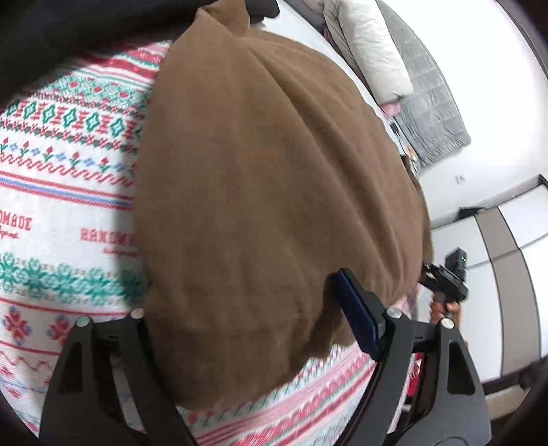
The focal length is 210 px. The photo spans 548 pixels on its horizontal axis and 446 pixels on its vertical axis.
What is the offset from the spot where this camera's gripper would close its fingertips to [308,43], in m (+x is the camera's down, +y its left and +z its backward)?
(-0.569, -0.127, -0.344)

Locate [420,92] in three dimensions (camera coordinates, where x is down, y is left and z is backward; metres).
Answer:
(-0.959, -1.179, -1.067)

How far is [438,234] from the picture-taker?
1.45 meters

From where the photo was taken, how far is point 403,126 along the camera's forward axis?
1269 millimetres

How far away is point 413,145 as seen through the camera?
1.31 m

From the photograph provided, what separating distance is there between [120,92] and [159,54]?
0.06 m

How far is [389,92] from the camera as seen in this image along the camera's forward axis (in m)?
0.93

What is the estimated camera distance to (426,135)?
4.009ft

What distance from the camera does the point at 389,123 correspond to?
1086mm

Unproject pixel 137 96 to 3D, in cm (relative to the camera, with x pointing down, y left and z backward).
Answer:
(-7.5, 8.0, -9.6)

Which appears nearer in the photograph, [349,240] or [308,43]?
[349,240]

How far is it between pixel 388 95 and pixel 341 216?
128.5 cm

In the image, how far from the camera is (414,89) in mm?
1081

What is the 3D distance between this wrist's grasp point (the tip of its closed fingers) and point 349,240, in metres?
0.06

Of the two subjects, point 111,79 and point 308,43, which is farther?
point 308,43

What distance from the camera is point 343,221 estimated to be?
0.424 ft

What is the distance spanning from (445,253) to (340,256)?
194.0 centimetres

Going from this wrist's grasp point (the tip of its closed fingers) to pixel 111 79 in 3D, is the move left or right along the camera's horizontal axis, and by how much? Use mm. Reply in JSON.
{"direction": "left", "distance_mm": 96}

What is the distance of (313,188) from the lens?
0.12 m

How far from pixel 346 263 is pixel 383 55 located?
1.37 m

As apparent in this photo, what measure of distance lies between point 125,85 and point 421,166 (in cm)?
191.5

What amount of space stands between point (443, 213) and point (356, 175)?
6.878 feet

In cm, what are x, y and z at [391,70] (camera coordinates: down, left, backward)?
(-88.2, -75.1, -86.7)
